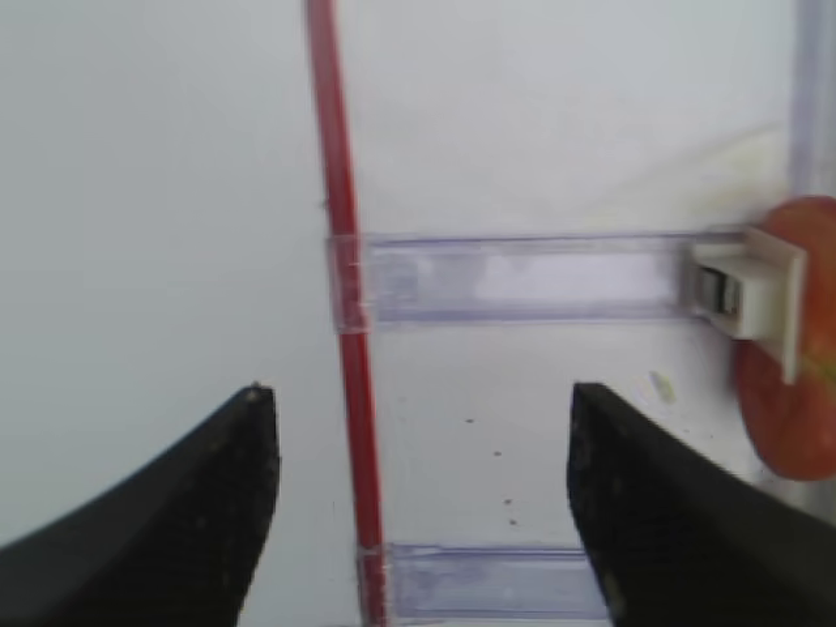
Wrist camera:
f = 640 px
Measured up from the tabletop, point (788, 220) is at 3 centimetres.
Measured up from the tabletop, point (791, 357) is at 5 centimetres.
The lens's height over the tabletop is 24 centimetres.
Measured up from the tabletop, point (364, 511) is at 0 centimetres.
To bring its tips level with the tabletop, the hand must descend 13 centimetres.
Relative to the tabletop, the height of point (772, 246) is 3 centimetres.
